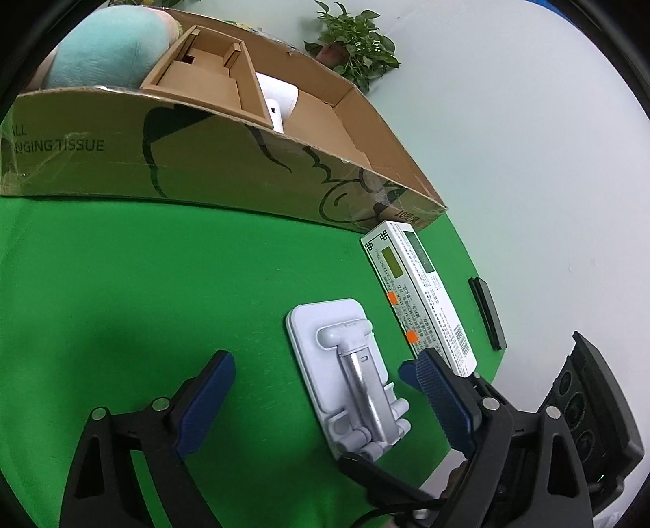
**Question:** distance camera the thin black bar at (486,313)
Report lengths in meters.
**Answer:** 0.433m

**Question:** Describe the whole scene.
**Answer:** A bright green surface stands against a pale wall, with an open cardboard box along the back holding a smaller cardboard piece and a white object. A light blue plush-looking item and a leafy green plant are visible at the top. Nearer the camera are a white carton, a white plastic device and a thin black bar, with black and blue gripper jaws at the bottom.

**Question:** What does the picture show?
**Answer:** A green tabletop holds a cardboard box, a white carton and a white plastic device with a metallic cylinder, with black gripper jaws in the foreground.

**Question:** closer to camera: the spot at pixel (203,301) or the spot at pixel (468,143)?
**Answer:** The spot at pixel (203,301)

**Question:** How far does the spot at pixel (250,72) sit from the thin black bar at (486,313) in meters?
**Answer:** 0.541m

**Question:** Which is farther out, the spot at pixel (387,119) or the spot at pixel (250,72)?
**Answer:** The spot at pixel (387,119)

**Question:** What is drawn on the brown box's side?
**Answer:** It has a black line drawing, partly a curly-outlined face, along with some printed text.

